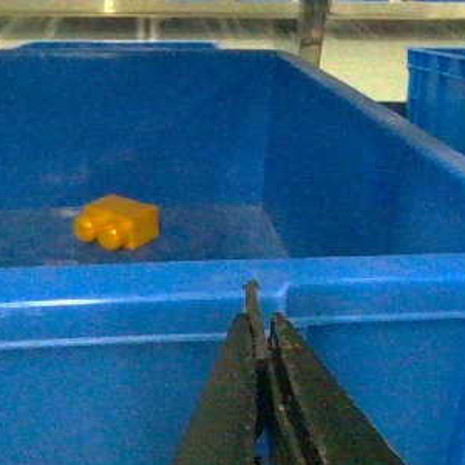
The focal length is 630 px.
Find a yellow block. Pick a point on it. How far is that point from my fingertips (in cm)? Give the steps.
Where the fingertips would meet: at (257, 339), depth: about 10.0 cm
Yellow block: at (119, 223), depth: about 57.0 cm
Forward = object depth - fingertip depth = 57.0 - 10.0 = 47.0 cm
Right of the fingertips: about -8.5 cm
Down from the fingertips: about 0.0 cm
Straight-line distance = sqrt(forward^2 + right^2 + down^2) = sqrt(47.0^2 + (-8.5)^2 + 0.0^2) = 47.8 cm
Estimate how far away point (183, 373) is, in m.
0.188
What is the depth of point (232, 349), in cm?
8.8
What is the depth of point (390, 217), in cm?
35.0
